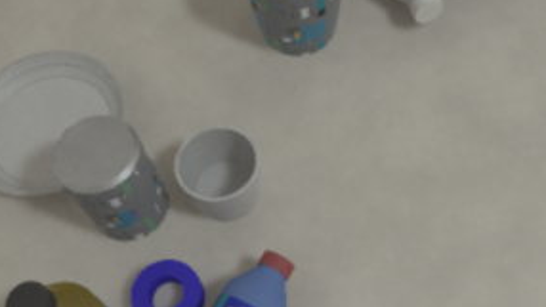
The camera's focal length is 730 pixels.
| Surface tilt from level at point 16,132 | 0° |
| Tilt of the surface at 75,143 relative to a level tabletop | 0° |
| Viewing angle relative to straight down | 30° |
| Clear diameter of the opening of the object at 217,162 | 7 centimeters |
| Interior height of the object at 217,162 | 5 centimeters |
